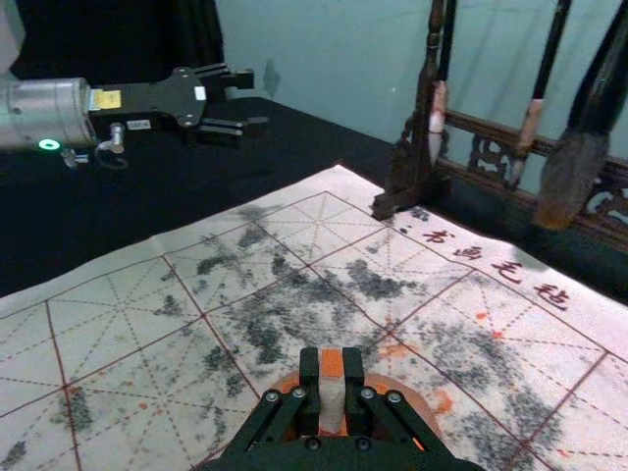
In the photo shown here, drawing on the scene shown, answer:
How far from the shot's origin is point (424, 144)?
0.364 meters

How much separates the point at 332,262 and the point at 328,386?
0.662ft

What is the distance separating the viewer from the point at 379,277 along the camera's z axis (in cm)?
32.1

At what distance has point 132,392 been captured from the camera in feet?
0.801

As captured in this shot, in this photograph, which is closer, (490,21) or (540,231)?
(540,231)

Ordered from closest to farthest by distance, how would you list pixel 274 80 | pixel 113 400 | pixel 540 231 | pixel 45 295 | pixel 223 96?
1. pixel 113 400
2. pixel 45 295
3. pixel 540 231
4. pixel 274 80
5. pixel 223 96

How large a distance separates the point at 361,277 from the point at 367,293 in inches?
0.83

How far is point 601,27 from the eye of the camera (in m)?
0.321

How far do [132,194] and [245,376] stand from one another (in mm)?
317

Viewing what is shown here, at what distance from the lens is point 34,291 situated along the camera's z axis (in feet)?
1.081

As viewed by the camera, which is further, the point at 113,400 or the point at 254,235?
the point at 254,235

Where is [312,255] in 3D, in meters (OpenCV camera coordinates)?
(0.001, 0.018, 0.351)

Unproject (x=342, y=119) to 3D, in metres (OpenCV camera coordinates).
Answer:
(0.052, -0.191, 0.633)

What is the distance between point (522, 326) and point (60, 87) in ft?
1.285

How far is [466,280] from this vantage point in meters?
0.304

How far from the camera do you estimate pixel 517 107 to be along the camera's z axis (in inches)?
15.74

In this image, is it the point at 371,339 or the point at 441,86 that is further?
the point at 441,86

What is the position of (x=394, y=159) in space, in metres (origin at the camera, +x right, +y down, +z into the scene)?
(0.080, -0.073, 0.370)

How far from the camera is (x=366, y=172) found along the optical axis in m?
0.487

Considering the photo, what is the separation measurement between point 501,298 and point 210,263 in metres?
0.243

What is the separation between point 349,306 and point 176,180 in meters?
0.317

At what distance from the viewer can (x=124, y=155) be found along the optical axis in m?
0.575

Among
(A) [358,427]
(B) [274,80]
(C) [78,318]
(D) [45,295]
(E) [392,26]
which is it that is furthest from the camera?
(B) [274,80]
